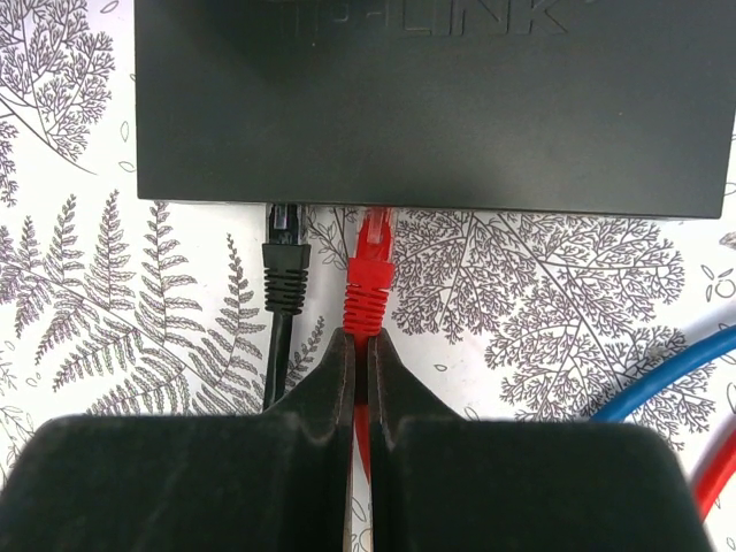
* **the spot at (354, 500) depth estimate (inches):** 3
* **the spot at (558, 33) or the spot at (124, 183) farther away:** spot at (124, 183)
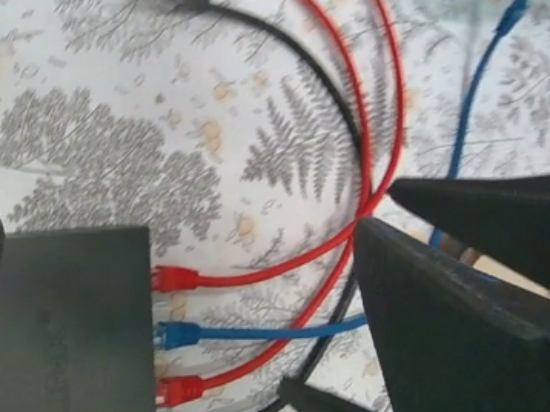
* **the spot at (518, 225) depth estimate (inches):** 9
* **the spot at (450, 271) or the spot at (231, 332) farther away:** spot at (231, 332)
